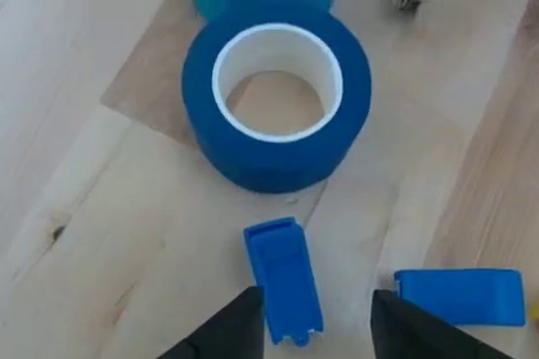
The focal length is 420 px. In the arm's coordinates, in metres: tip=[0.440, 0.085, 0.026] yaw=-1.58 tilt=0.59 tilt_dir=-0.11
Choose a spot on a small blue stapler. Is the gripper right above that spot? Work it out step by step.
Small blue stapler: pixel (282, 279)
Going straight down, the gripper lands at: (309, 307)
Error right in the image ≈ -0.009 m
Error up in the image ≈ 0.008 m
Image right, in the arm's axes = (cos(yaw), sin(yaw)) = (cos(-1.58), sin(-1.58)) = (-0.009, -1.000)
Image up, in the arm's axes = (-sin(yaw), cos(yaw)) = (1.000, -0.009)
Move = error right × image right + error up × image up = -0.009 × (-0.009, -1.000) + 0.008 × (1.000, -0.009) = (0.008, 0.009) m
Goal = tip + move = (0.440, 0.085) + (0.008, 0.009) = (0.448, 0.094) m
Length of the move = √(0.008² + 0.009²) = 0.012 m
Lined up (within 0.02 m)? 0.012 < 0.02, so yes
